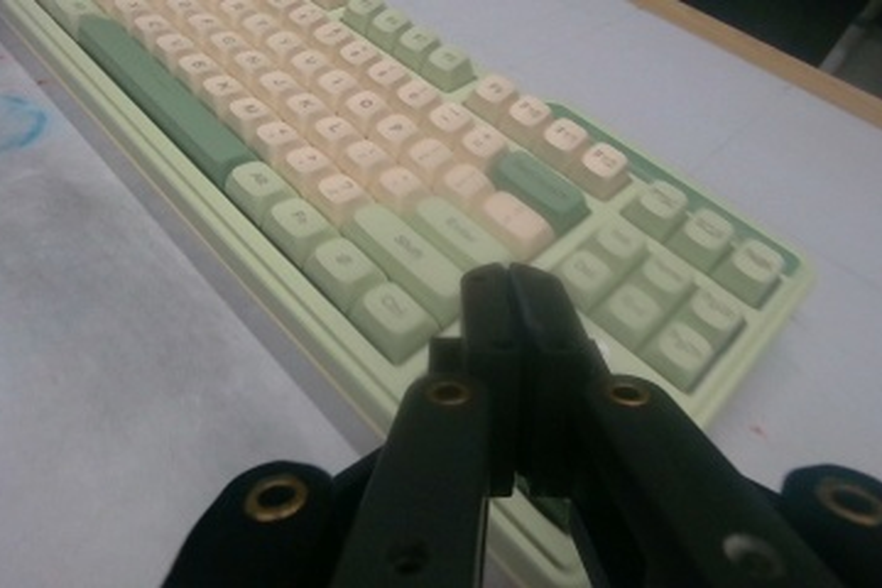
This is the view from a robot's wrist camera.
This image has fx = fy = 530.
Straight-line distance, the keyboard seen at (366,165) to the Ctrl key seen at (388,317)? Answer: 6.5 cm
Check which of the Ctrl key seen at (388,317) and the keyboard seen at (366,165) is farther from the camera. Answer: the keyboard
With the gripper opened to 1 cm, will the Ctrl key seen at (388,317) fit between the fingers? (Y/N) Answer: N
